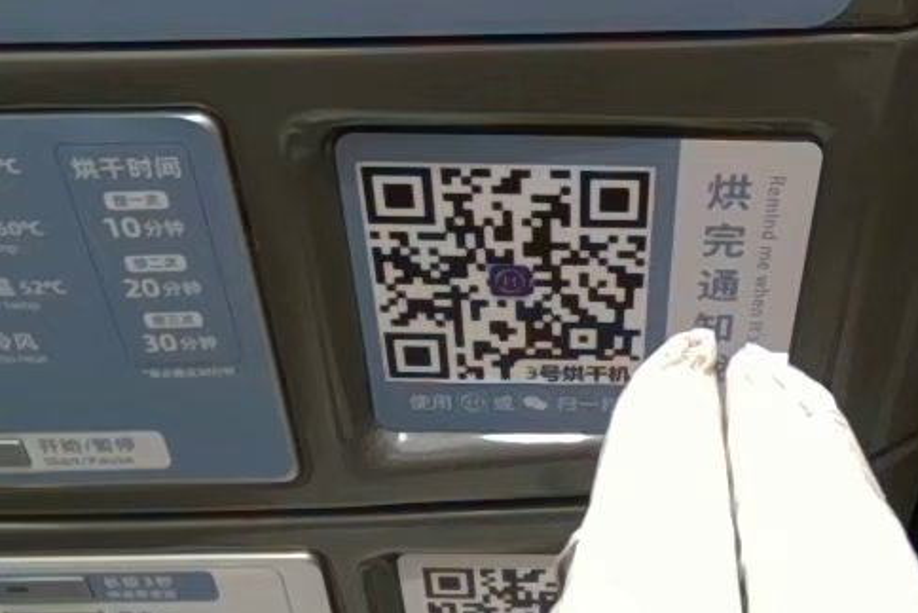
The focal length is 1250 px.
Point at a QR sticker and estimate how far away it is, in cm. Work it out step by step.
Location: (507, 241)
Endpoints: (370, 272), (647, 272)
Size in the image = 647 − 370 = 277 px
Real size ≈ 6.0 cm
Distance = focal length × real size ÷ size in the image = 1250 × 6.0 ÷ 277 = 27.1 cm
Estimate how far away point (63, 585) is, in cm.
33.8
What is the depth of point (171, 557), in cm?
33.2
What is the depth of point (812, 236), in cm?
26.7
